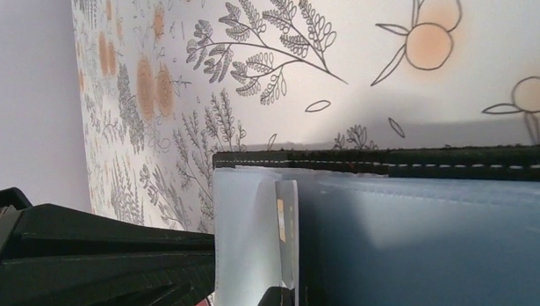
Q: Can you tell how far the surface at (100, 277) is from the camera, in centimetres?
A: around 13.6 cm
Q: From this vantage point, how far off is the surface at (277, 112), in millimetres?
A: around 122 mm
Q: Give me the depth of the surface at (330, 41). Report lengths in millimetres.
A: around 98 mm
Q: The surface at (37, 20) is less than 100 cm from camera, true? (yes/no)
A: yes
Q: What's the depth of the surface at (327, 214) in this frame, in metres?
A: around 0.101 m
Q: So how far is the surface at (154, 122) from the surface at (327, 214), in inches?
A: around 6.8 in
